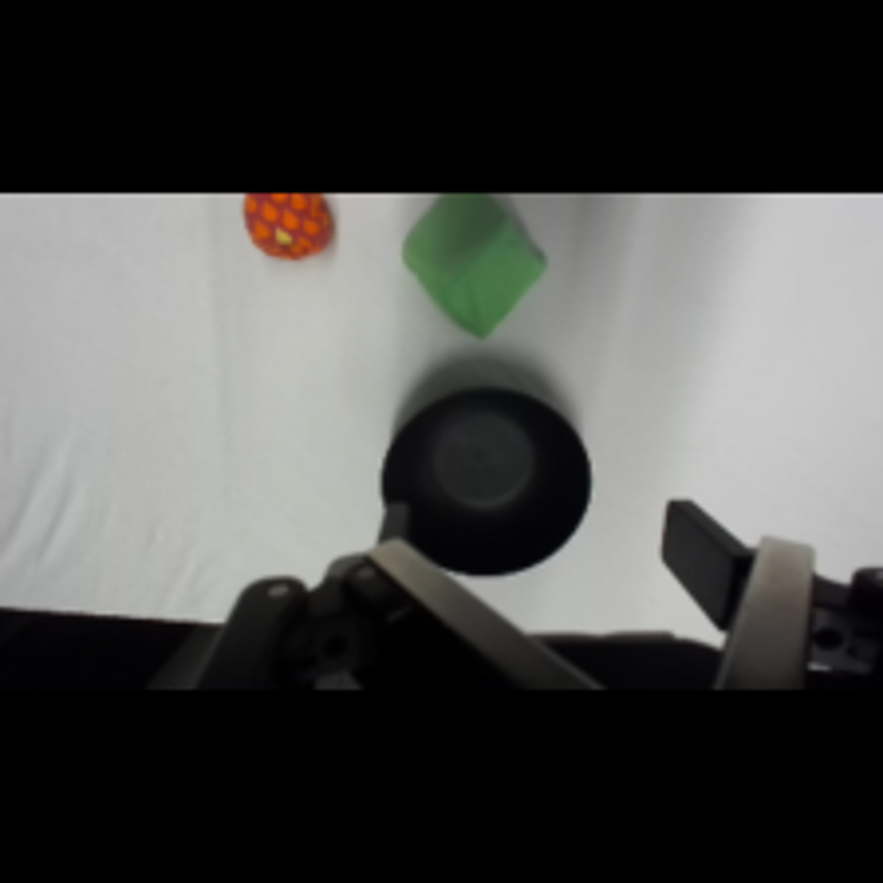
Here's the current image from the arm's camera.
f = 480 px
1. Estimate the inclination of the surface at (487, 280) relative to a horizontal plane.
approximately 34°
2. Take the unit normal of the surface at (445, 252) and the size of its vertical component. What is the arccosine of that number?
approximately 32°
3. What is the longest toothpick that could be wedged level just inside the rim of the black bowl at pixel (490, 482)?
approximately 16.2 cm
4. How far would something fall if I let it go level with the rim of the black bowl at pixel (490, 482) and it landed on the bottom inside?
approximately 5.3 cm
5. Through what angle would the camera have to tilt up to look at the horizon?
approximately 70°
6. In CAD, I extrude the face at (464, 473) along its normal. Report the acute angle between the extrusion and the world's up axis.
approximately 3°
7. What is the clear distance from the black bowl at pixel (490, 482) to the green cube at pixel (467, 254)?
approximately 4.3 cm
